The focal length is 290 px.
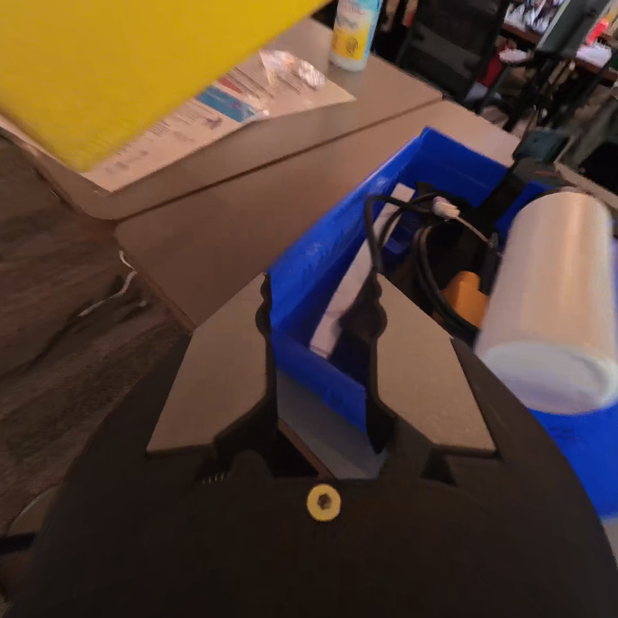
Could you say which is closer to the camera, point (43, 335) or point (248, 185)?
point (248, 185)

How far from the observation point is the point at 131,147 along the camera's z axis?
355 mm

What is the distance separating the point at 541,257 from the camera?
0.615ft

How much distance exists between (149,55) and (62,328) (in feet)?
3.996

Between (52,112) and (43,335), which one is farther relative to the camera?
(43,335)

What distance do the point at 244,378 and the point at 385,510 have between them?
0.046 metres

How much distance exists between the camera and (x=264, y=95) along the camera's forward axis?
484 mm

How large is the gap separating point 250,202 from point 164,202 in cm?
9.1

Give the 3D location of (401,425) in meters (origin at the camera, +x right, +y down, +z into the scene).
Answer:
(0.021, 0.027, 0.067)

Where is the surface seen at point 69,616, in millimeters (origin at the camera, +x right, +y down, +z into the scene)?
(-31, 40, 41)

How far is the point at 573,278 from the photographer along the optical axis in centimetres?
16.7

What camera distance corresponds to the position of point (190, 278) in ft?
0.900

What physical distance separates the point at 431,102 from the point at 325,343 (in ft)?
2.193

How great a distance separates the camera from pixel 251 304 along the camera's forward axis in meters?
0.109

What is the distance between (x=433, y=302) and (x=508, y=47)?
2.734m

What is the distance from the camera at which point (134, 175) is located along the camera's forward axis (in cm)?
33.0

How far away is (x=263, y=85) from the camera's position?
502 mm

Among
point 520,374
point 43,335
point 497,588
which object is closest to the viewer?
point 497,588

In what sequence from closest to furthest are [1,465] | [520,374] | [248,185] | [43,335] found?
[520,374] < [248,185] < [1,465] < [43,335]

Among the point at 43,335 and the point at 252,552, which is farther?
the point at 43,335

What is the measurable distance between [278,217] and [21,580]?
0.984 metres

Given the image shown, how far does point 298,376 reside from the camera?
19.0 centimetres

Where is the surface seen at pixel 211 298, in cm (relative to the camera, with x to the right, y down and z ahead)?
(-8.8, -1.0, 26.6)
